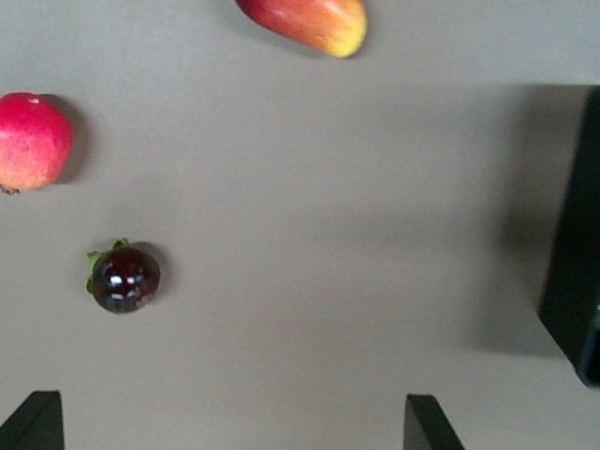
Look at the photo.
### Would a gripper entering from the right border of the photo reach the plain red round fruit located at (23, 138) sooner than one entering from the left border?
no

### After swapping the positions of the small dark round fruit located at (123, 274) and the plain red round fruit located at (23, 138) in an editor, which side of the plain red round fruit located at (23, 138) is the small dark round fruit located at (123, 274) on, left or right?
left

### Should someone behind the camera, looking the same way, grab the small dark round fruit located at (123, 274) with their left or right hand to avoid reaching across their body?
left

